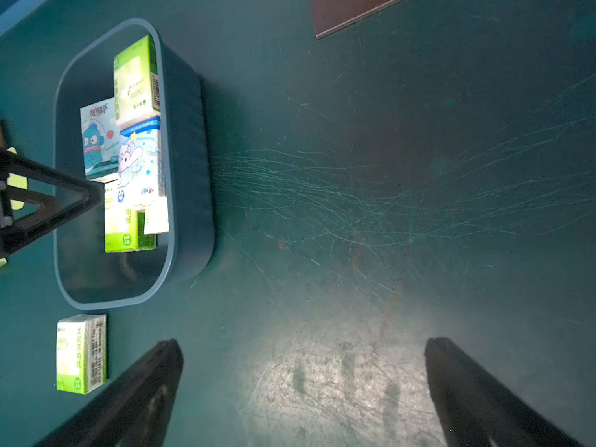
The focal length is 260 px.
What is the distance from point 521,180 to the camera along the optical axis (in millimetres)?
179

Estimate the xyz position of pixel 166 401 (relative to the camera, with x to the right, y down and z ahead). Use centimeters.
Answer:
(-4.3, 5.4, 9.0)

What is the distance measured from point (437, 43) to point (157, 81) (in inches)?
9.80

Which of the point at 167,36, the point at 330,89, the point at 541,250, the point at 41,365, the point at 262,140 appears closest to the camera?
the point at 541,250

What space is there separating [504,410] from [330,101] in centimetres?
22.1

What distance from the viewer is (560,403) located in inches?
6.66

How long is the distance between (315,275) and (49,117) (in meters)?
0.483

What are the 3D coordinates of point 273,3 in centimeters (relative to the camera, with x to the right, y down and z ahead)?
(-2.6, -20.9, 25.9)

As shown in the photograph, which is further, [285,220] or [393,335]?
[285,220]

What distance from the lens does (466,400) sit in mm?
80

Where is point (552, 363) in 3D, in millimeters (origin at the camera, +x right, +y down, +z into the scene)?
(160, 81, 171)

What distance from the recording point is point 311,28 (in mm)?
242

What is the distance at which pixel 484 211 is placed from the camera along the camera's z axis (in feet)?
0.613

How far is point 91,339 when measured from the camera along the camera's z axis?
314 mm

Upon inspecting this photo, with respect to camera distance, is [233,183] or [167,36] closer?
[233,183]

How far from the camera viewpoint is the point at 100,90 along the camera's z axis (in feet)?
1.014

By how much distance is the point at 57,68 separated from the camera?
407 mm

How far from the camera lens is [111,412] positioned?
0.064 meters

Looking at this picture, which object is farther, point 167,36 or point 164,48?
point 167,36

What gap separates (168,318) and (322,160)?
0.749ft

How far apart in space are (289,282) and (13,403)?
0.484 meters

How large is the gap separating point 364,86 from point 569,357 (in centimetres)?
22.4

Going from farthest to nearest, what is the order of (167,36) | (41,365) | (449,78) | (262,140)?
(41,365)
(167,36)
(262,140)
(449,78)
